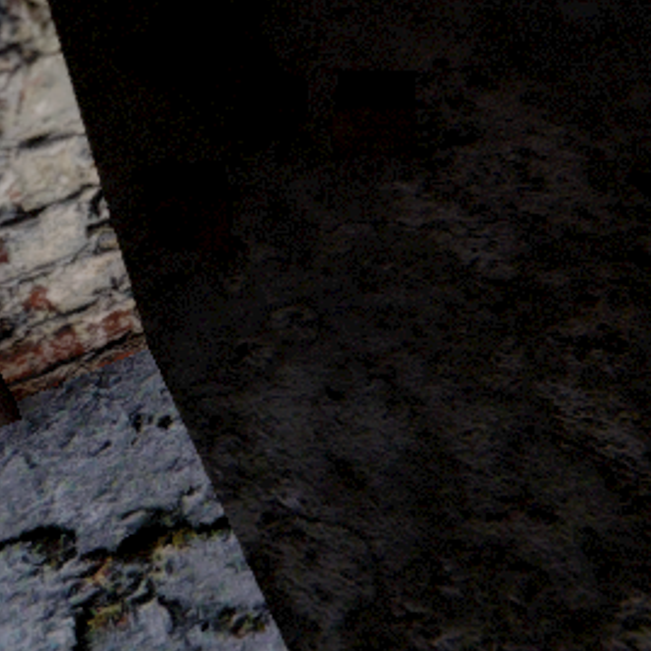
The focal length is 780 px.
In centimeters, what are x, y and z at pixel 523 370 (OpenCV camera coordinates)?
(24, 5, 108)

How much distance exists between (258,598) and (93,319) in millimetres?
395

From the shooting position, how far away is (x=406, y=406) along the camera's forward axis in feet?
3.43

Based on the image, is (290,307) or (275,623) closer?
(275,623)

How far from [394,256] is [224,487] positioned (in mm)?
437

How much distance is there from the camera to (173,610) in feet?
2.89

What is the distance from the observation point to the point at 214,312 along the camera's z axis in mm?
1127

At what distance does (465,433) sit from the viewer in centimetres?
103

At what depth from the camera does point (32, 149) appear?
2.45 feet

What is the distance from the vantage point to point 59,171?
2.57 feet

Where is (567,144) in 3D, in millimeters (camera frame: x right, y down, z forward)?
(367, -294, 1334)

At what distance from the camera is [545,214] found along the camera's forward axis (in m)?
1.24

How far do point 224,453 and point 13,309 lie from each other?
0.32 m

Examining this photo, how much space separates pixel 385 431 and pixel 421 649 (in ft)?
0.84

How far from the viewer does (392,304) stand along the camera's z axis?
3.74ft

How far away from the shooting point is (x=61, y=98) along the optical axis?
721 mm

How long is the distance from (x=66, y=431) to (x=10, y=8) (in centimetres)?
57

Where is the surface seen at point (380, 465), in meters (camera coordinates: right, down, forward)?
(0.06, 0.17, 1.00)

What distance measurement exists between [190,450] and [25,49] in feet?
1.78
